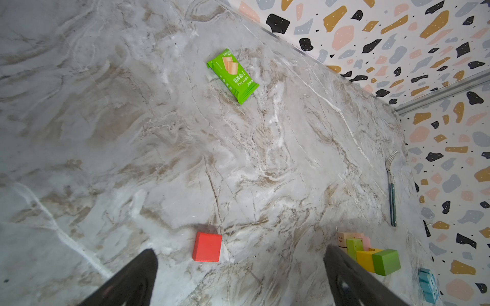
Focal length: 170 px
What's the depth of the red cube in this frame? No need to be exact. 8 inches
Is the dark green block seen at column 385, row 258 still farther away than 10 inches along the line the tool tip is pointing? nope
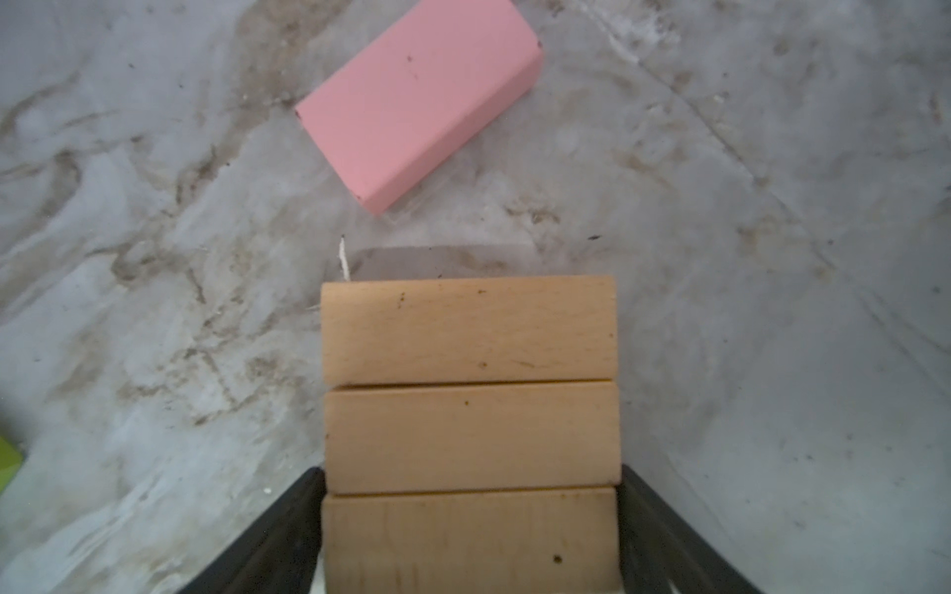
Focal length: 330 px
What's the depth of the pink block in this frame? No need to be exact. 3 inches
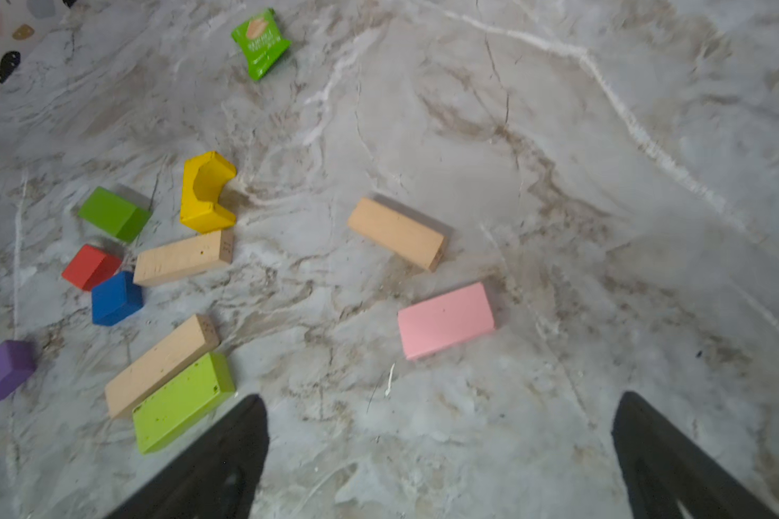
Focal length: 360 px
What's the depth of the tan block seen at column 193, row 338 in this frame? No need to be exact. 10 inches
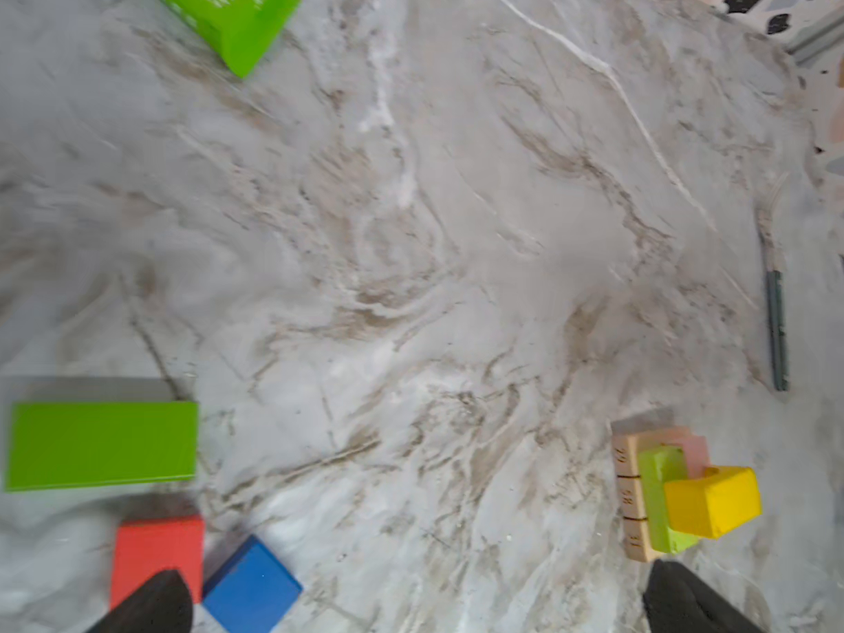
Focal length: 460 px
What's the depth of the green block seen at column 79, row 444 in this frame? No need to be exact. 7 inches
